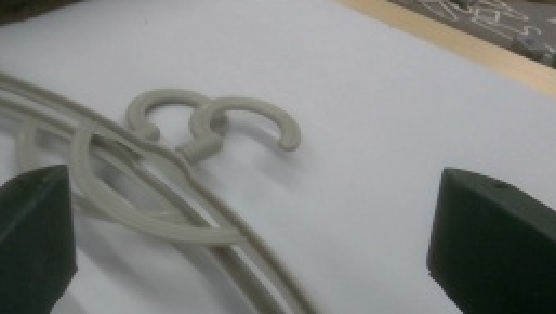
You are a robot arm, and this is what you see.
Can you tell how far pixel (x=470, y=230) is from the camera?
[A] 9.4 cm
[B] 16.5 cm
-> A
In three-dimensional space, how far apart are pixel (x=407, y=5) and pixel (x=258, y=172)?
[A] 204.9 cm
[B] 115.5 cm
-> A
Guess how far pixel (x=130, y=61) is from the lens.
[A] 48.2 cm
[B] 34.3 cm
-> B
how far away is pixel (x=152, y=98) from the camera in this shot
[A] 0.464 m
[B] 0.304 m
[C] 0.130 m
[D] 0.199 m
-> B
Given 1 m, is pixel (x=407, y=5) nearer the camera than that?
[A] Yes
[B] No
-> B
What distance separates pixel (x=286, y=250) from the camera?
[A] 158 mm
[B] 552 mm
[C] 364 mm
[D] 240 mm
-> D
